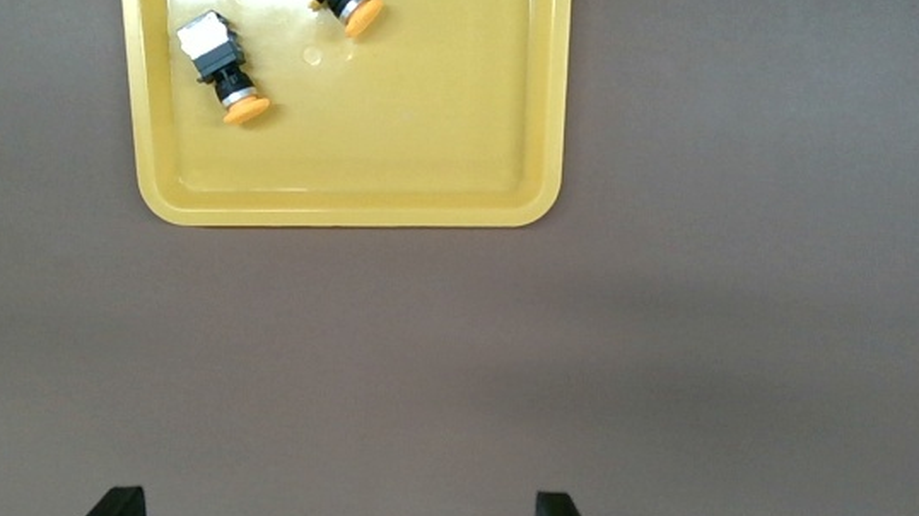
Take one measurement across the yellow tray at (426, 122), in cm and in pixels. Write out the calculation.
Real span ≈ 33.6 cm
Edges: (127, 41), (567, 41)
Apparent span = 567 − 127 = 440 px
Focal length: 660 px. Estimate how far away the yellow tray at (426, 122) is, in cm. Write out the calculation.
Distance = focal length × real span / apparent span = 660 × 33.6 / 440 = 50.4 cm
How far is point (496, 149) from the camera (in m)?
0.539
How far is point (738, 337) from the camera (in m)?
0.567
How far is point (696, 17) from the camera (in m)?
0.508
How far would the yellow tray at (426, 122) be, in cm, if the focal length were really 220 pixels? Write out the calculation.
Distance = focal length × real span / apparent span = 220 × 33.6 / 440 = 16.8 cm
